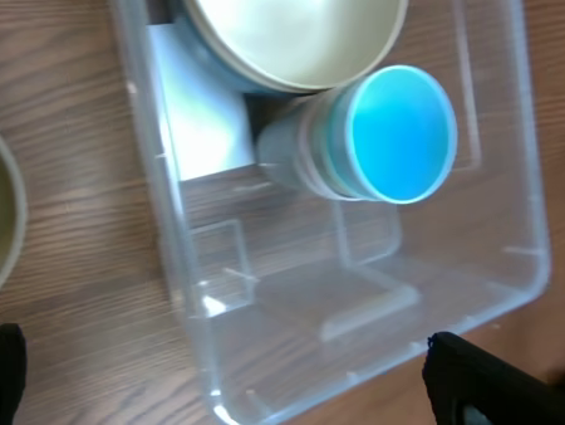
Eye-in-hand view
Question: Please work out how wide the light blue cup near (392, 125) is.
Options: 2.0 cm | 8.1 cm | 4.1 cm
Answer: 8.1 cm

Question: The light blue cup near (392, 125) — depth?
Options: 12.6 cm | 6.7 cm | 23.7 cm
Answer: 23.7 cm

